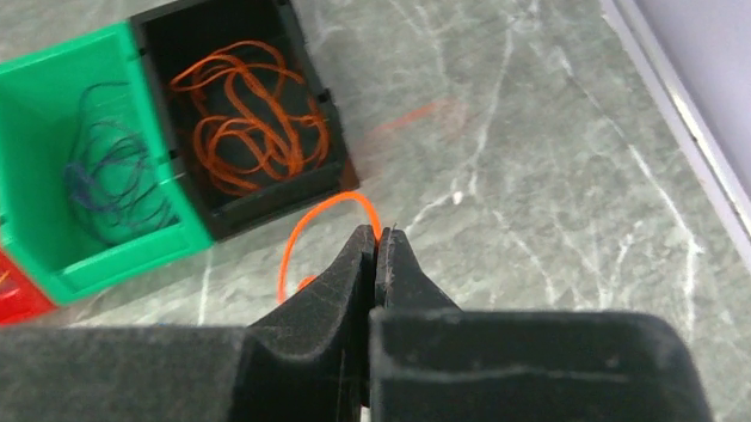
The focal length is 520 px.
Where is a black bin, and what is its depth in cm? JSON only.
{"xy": [242, 11], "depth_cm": 42.7}
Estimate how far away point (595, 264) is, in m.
0.41
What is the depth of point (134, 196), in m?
0.43
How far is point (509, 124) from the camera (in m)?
0.45
